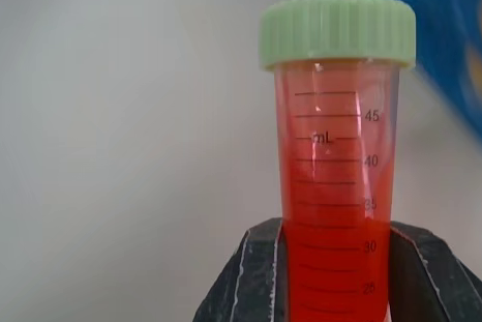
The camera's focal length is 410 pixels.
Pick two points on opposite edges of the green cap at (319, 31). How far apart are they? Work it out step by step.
Physical span ~ 3.2 cm
Edge pixels: (259, 32), (414, 30)
Span in the image = sqrt((414 - 259)**2 + (32 - 30)**2) = 155 px
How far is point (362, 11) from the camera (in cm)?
7.5
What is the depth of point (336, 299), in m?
0.087
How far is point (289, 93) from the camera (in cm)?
8.4
